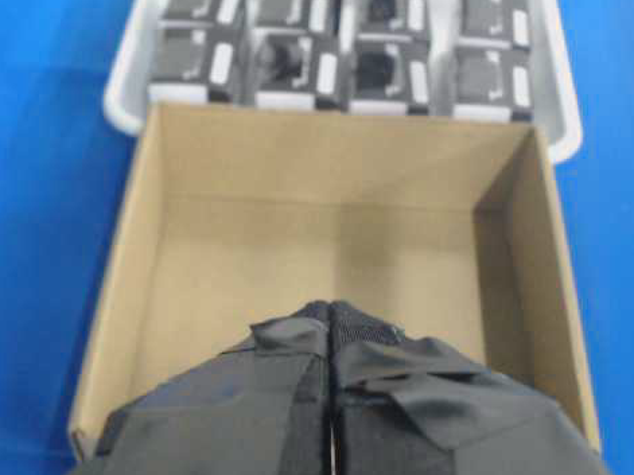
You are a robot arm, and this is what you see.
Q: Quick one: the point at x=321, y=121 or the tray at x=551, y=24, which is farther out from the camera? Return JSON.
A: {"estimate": "tray at x=551, y=24"}
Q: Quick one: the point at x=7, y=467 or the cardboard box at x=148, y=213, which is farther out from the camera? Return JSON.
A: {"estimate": "cardboard box at x=148, y=213"}
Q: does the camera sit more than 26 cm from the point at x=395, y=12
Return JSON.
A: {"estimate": true}
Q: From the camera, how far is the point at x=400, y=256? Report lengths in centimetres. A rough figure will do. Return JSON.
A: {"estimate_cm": 48}
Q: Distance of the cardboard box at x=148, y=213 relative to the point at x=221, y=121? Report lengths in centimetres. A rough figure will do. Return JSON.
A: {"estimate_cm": 6}
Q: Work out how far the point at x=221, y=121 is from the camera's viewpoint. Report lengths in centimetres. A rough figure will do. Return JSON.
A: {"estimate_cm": 46}
